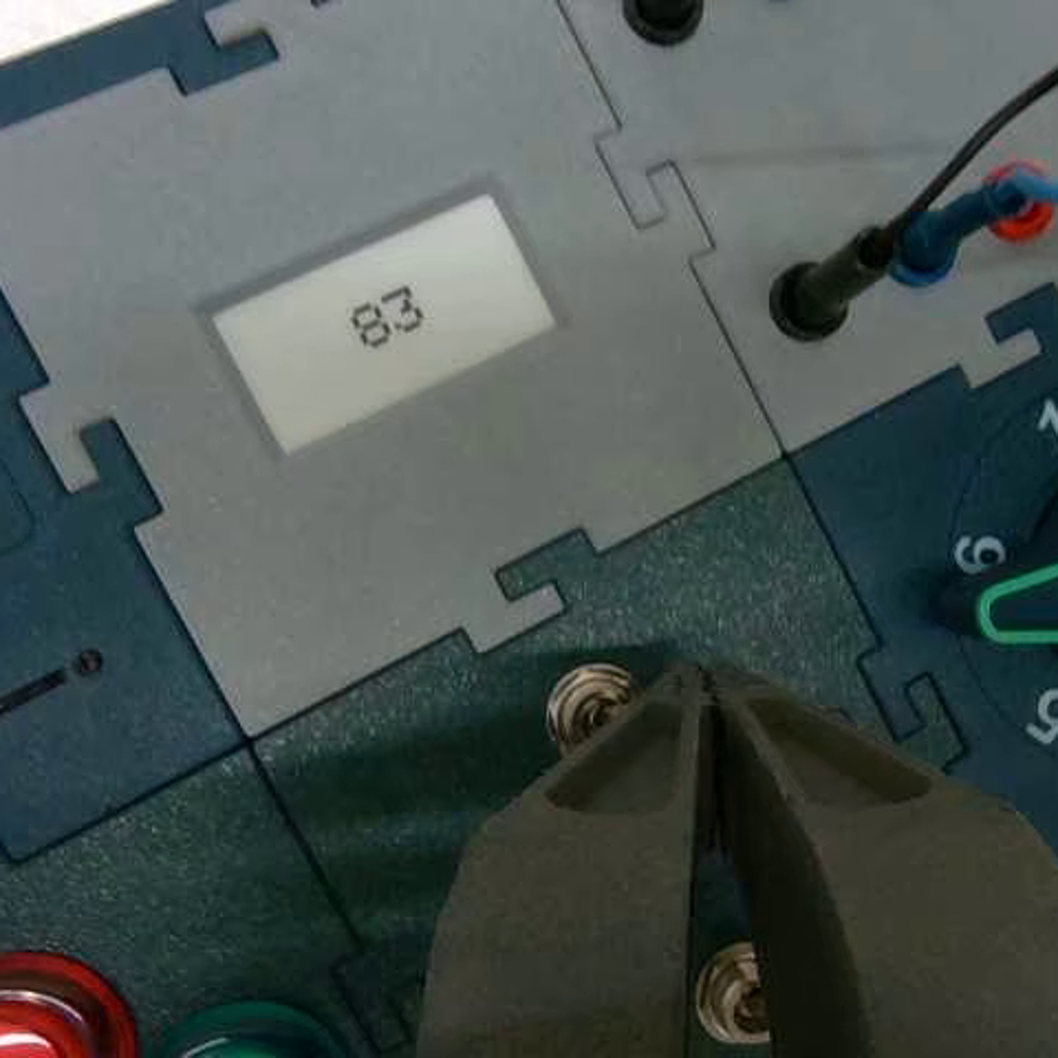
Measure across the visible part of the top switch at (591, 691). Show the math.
Real size ≈ 1.6 cm
Edge pixels: (549, 728), (622, 665)
Size in pixels = sqrt((622 - 549)^2 + (728 - 665)^2) = 96 px
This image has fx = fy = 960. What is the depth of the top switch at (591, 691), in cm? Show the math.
Distance from the camera = focal length * real size / size in pixels = 960 * 1.6 / 96 = 16.0 cm
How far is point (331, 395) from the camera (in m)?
0.152
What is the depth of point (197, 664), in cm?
14.7
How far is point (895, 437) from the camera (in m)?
0.170
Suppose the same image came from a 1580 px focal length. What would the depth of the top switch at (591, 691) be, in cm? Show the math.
Distance from the camera = focal length * real size / size in pixels = 1580 * 1.6 / 96 = 26.3 cm
